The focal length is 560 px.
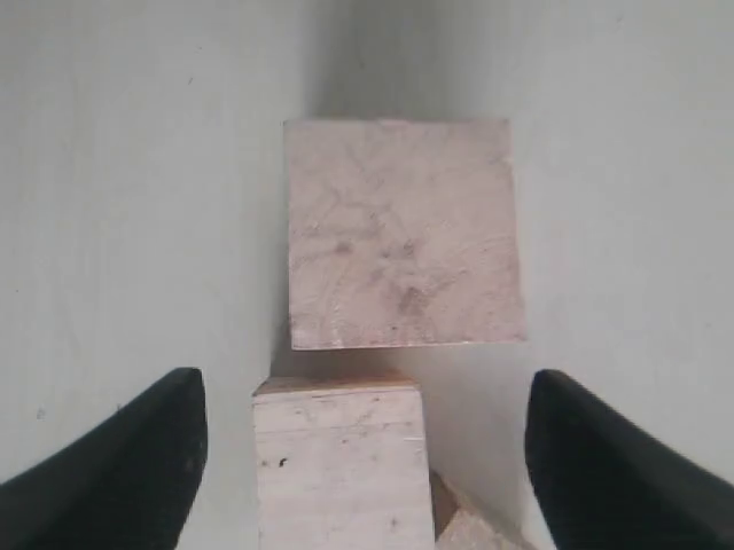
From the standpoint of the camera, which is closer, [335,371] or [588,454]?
[588,454]

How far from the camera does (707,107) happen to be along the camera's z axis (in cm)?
27.4

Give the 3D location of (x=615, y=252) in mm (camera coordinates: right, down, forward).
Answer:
(117, 0, 266)

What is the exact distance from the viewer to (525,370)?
0.849 feet

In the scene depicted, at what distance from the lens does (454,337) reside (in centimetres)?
14.5

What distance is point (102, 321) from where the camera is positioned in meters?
0.26

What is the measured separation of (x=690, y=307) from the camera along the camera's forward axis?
0.870 feet

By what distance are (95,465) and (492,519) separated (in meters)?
0.21

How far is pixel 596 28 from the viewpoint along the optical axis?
0.28 meters

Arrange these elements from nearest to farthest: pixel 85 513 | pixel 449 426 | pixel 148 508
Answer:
pixel 85 513 < pixel 148 508 < pixel 449 426

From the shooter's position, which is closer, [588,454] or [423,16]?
[588,454]

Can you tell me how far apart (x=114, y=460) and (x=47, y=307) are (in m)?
0.20

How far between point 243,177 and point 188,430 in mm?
175

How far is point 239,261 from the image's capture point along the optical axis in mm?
263

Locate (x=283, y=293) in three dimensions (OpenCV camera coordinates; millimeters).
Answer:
(-38, 19, 261)

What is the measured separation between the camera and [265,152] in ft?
0.88

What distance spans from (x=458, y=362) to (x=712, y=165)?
154 millimetres
